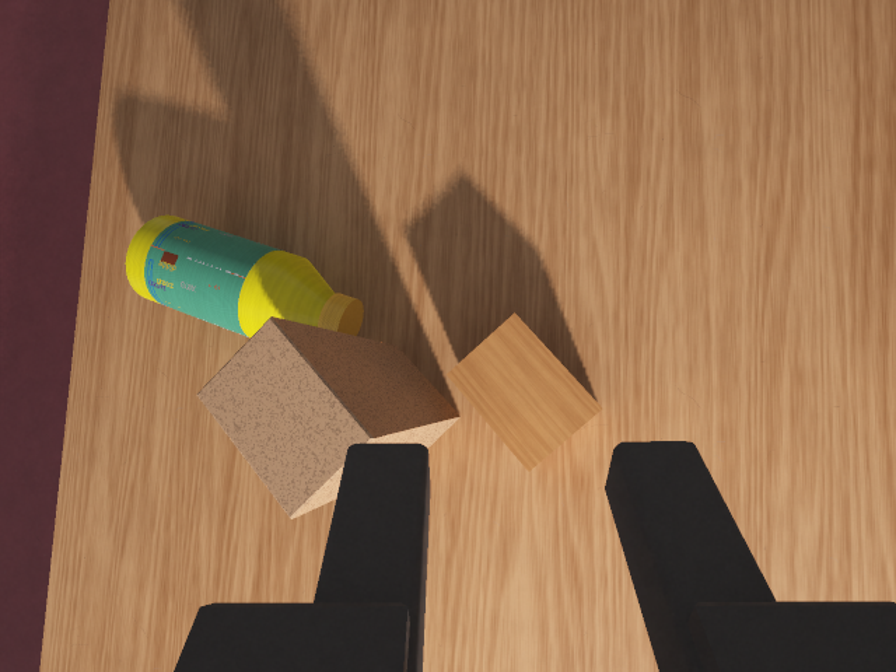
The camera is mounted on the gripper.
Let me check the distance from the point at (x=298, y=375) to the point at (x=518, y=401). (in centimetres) 12.1 centimeters
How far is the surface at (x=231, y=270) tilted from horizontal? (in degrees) 14 deg
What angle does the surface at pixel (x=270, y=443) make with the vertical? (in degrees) 90 deg
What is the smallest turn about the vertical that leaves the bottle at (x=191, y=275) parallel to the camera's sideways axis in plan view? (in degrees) 19 deg
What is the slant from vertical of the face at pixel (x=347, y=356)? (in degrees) 0 deg
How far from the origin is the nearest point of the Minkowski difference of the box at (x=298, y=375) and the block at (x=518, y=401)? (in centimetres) 1.7 centimeters
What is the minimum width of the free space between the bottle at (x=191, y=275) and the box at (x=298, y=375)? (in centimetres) 1.4 centimeters
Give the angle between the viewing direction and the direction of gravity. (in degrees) 15 deg
